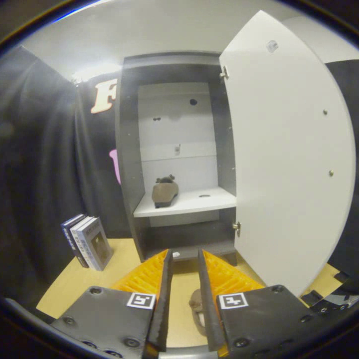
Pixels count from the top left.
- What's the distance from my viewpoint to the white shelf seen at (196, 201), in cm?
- roughly 55.2cm
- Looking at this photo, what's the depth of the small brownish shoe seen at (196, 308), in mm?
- roughly 349mm
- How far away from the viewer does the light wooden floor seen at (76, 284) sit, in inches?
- roughly 17.4in
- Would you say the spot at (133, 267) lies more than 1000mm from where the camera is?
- nope
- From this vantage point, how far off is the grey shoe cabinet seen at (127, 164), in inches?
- roughly 18.9in
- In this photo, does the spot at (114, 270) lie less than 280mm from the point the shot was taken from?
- nope
